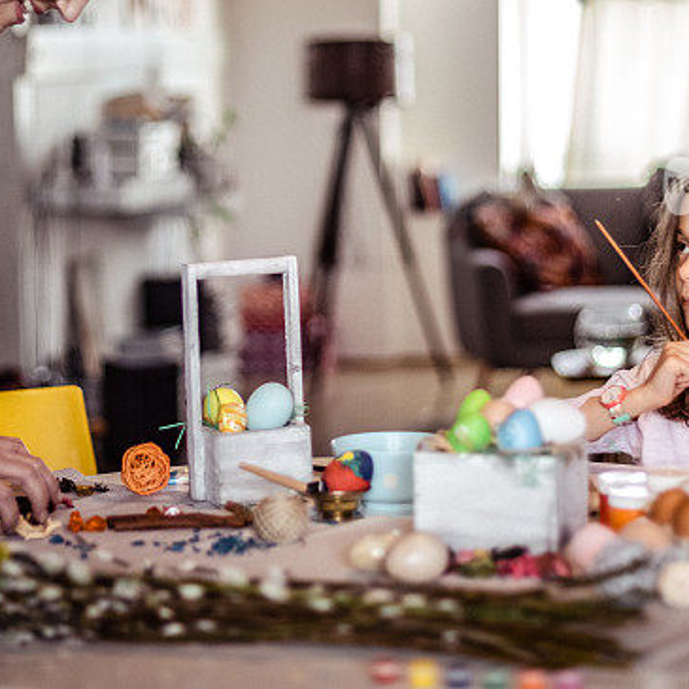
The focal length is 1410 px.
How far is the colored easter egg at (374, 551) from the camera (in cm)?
125.8
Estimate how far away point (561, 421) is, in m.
1.310
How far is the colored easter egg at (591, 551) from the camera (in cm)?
120.8
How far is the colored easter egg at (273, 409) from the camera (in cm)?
155.7
